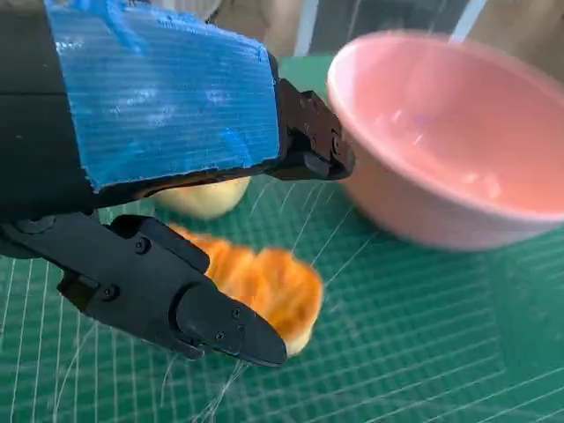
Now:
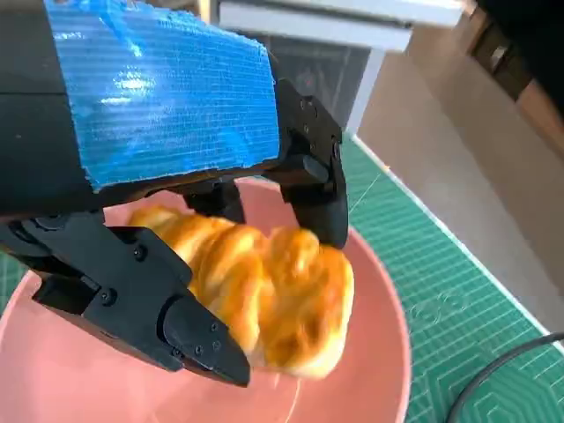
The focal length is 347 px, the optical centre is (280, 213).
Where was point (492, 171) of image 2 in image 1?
out of view
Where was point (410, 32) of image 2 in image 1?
out of view
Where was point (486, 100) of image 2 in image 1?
out of view
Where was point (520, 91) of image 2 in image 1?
out of view
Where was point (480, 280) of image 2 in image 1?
out of view
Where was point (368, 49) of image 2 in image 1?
out of view
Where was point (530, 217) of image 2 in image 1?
out of view
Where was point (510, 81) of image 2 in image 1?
out of view
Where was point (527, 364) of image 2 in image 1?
out of view
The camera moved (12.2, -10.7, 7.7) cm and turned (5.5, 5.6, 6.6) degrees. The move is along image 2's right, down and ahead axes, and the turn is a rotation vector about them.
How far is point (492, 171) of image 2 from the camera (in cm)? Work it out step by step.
Match in image 1: out of view, so can't triangulate
Depth by eye ~ 171.0 cm
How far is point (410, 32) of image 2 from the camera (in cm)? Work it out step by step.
Match in image 1: out of view, so can't triangulate
Depth by eye ~ 88.9 cm
